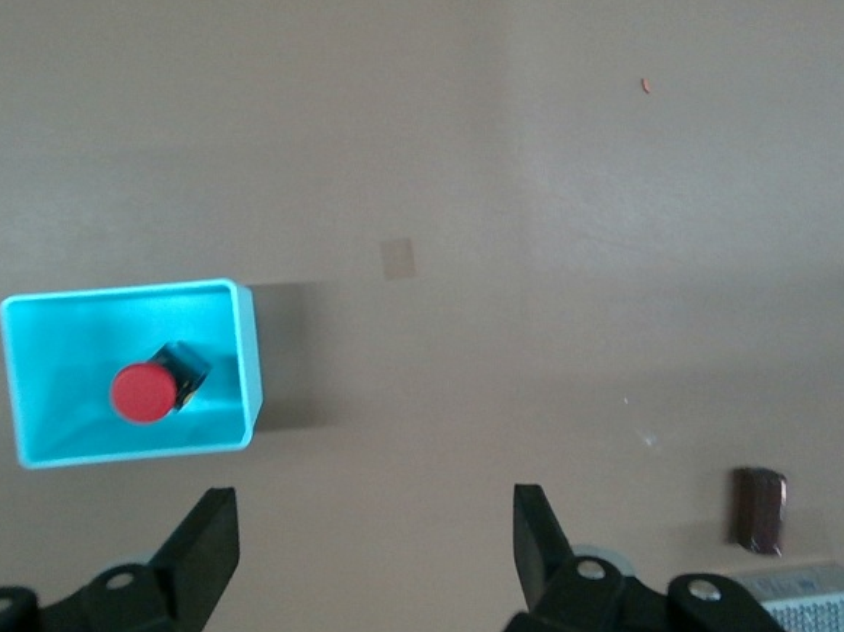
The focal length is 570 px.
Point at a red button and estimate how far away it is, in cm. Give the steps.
Location: (144, 388)
Edges: (111, 392), (176, 392)
Apparent size = 176 - 111 = 65 px
Actual size ≈ 3.9 cm
Distance = focal length * actual size / apparent size = 570 * 3.9 / 65 = 34.2 cm
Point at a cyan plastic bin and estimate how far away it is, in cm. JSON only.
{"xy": [70, 342], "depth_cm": 40.8}
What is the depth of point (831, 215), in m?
0.440
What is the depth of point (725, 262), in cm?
43.9
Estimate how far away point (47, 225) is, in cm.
40.9
